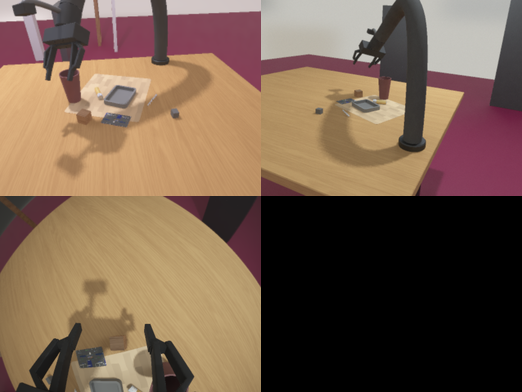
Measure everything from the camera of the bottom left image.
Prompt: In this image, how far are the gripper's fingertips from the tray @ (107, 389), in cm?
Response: 24.4 cm from the fingertips.

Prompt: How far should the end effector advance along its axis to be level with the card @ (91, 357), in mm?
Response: 82 mm or so.

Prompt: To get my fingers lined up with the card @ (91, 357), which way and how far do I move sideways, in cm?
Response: Best guess: 7.5 cm to the left.

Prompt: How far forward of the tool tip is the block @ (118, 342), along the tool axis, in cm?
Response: Still 7.6 cm.

